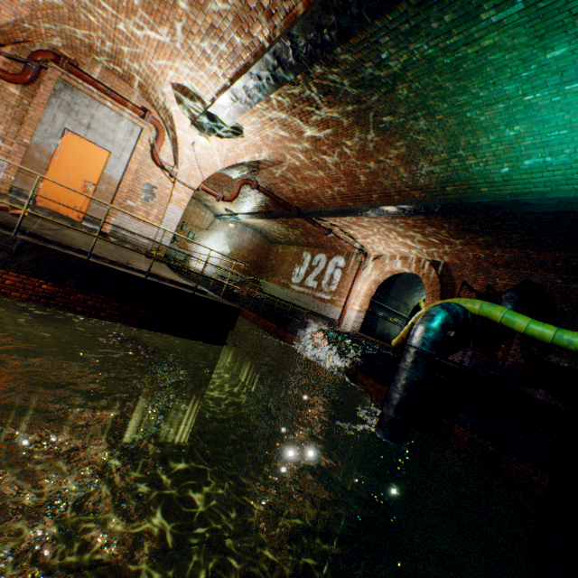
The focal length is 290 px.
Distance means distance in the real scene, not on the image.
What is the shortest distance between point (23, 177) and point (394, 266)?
43.2 feet

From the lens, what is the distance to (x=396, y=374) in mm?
6211

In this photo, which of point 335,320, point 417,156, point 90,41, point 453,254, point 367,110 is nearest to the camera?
point 367,110

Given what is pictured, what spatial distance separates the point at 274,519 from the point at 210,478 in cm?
209

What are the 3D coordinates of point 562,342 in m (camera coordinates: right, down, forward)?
(5.58, 1.10, 5.90)

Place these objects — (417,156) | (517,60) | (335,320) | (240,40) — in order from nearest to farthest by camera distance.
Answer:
1. (517,60)
2. (240,40)
3. (417,156)
4. (335,320)

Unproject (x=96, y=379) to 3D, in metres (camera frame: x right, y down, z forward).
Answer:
(-4.63, 2.18, 6.95)

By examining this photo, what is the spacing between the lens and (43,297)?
20.1ft

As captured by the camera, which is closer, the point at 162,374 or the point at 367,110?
the point at 367,110

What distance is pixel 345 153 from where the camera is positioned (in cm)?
735

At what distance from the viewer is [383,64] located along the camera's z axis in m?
4.38

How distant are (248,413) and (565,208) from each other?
12.8 m

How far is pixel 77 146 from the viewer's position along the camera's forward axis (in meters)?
7.64

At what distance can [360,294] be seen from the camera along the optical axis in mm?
14438

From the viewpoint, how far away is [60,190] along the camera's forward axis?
25.0ft

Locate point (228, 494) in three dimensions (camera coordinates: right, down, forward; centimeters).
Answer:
(-169, 577, 812)

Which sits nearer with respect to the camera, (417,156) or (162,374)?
(417,156)

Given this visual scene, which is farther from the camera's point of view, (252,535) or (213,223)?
(213,223)

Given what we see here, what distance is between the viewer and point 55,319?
6.29 m

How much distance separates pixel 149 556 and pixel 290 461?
5.51 metres

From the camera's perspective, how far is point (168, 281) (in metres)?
8.20

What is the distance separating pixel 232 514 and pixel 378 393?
216 inches

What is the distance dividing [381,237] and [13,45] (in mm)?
12460
